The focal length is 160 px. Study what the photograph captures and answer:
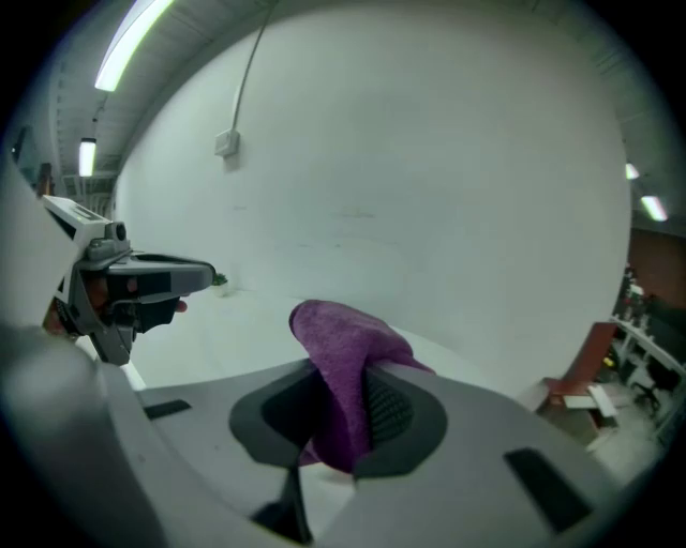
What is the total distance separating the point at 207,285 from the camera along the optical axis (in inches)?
5.60

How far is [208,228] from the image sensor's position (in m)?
0.559

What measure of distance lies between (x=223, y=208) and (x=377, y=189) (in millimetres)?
571

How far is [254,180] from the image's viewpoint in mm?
460

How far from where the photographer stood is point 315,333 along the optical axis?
104 millimetres

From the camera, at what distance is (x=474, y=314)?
1.337 ft

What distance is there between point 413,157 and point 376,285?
0.361 metres

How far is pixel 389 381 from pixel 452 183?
47.5 cm

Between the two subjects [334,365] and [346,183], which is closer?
[334,365]

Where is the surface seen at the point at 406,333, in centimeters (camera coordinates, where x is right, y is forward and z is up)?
(14.8, 35.5, -13.6)

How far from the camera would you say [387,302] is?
0.461 meters

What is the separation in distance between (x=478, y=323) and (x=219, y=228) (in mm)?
993

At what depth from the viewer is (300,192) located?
1.436 ft

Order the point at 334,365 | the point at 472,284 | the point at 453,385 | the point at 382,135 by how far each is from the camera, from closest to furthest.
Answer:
the point at 453,385
the point at 334,365
the point at 382,135
the point at 472,284

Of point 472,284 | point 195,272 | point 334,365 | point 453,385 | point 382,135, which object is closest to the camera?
point 453,385

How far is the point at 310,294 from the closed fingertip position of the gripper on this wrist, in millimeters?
420

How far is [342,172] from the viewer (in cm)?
39.8

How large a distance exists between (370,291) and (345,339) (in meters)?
0.378

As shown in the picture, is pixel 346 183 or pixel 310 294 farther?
pixel 310 294

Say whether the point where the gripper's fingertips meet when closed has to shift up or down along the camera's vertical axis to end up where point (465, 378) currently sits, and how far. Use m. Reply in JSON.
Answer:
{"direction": "down", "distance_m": 0.127}

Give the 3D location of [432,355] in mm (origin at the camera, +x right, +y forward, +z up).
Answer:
(176, 280, -160)

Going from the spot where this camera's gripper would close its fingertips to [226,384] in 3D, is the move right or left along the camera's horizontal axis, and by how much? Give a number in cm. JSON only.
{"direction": "left", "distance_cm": 4.6}

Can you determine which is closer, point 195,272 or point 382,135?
point 195,272

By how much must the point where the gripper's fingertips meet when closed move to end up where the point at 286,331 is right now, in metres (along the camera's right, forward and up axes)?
(-0.130, 0.258, -0.080)

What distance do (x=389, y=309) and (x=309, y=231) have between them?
1.091 feet

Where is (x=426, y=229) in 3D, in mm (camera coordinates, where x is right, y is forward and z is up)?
(214, 388, 121)

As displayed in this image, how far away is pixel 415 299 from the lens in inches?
17.32
